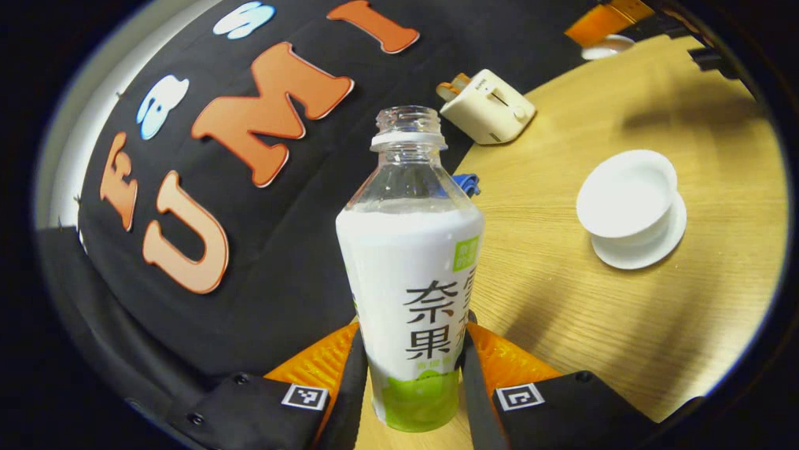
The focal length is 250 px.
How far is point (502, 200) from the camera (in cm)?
38.6
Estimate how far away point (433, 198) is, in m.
0.086
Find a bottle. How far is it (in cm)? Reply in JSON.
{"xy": [408, 220], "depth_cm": 7.9}
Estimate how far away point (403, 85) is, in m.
0.567
